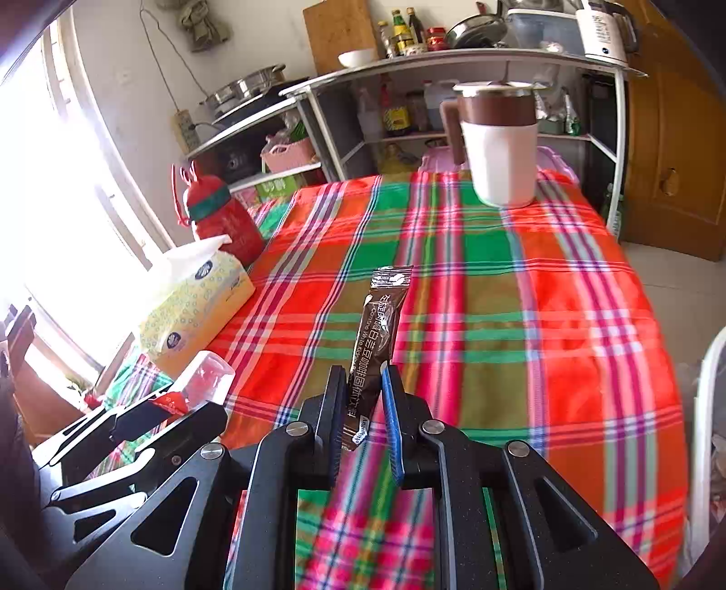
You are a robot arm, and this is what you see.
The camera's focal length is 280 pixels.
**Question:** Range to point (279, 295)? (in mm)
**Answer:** ~269 mm

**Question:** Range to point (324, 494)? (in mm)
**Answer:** ~133 mm

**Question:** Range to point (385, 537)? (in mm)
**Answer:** ~108 mm

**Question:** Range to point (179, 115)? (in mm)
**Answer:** ~870 mm

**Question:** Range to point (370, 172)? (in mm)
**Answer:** ~1189 mm

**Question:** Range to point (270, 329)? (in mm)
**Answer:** ~239 mm

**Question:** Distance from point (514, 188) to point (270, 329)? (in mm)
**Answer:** ~280 mm

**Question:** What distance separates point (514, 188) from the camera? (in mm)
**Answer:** ~242 mm

